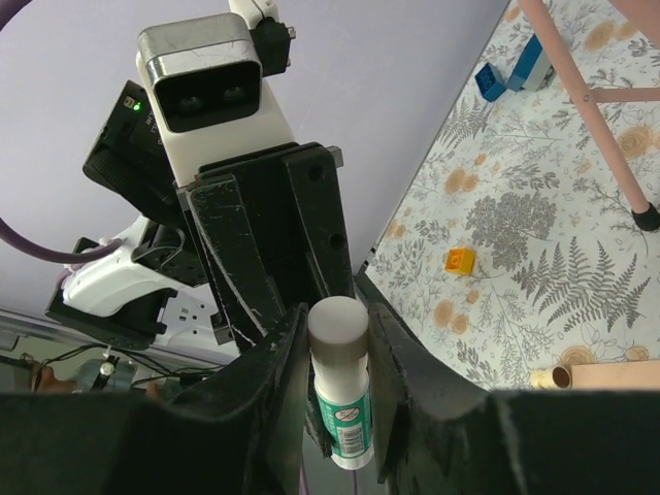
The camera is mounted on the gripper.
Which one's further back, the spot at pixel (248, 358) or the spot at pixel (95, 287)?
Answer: spot at pixel (95, 287)
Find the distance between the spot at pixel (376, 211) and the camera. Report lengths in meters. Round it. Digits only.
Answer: 0.93
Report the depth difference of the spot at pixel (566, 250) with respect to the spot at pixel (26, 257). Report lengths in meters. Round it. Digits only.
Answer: -0.30
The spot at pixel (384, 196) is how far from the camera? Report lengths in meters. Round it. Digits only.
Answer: 0.92
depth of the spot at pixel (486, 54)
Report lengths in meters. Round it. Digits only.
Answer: 0.76
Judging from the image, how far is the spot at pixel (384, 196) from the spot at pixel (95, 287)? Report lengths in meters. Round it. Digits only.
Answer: 0.61
